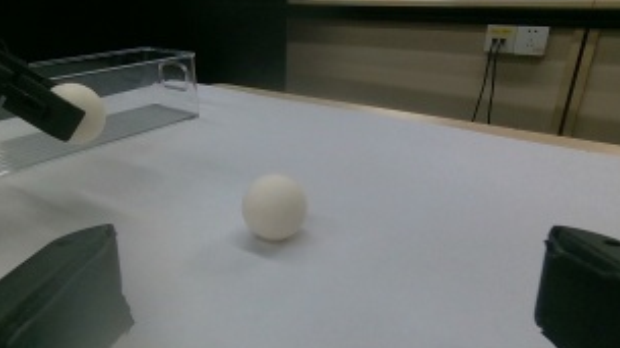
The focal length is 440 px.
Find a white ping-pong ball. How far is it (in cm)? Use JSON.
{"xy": [275, 198], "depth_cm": 25.2}
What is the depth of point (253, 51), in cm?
127.1
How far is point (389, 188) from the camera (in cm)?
33.4
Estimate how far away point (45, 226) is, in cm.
29.8
